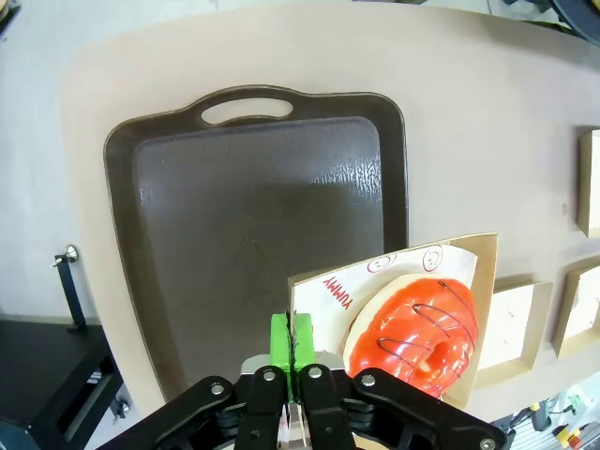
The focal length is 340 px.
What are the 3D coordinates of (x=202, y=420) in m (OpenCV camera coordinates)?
(-0.029, 0.057, 0.087)

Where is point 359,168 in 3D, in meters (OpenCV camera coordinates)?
(0.059, -0.060, 0.326)

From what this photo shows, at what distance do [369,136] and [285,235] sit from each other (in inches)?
5.09

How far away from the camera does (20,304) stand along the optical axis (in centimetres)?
120.8

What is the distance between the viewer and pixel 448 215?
1.133 ft

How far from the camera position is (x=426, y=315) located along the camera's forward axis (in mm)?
166

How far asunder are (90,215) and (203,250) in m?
0.139

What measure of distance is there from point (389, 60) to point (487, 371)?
42.2 cm

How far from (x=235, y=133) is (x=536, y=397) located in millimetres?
621

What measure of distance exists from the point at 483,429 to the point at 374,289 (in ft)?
0.333

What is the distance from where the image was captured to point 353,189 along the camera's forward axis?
1.086 ft

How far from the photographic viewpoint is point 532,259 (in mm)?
366

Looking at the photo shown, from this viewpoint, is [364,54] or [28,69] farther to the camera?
[28,69]

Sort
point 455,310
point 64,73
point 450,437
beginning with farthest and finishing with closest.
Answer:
1. point 64,73
2. point 455,310
3. point 450,437

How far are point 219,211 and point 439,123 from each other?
0.243 metres

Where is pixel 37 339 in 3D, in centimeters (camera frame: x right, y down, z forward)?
(-108.9, 46.1, 105.8)

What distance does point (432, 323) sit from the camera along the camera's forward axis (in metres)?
0.167

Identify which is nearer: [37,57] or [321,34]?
[321,34]

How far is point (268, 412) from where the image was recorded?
0.085 meters

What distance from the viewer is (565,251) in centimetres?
36.8

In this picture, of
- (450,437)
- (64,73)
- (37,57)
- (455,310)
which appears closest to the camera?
(450,437)

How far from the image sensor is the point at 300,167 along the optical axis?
323 millimetres

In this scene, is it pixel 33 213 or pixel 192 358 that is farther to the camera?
pixel 33 213
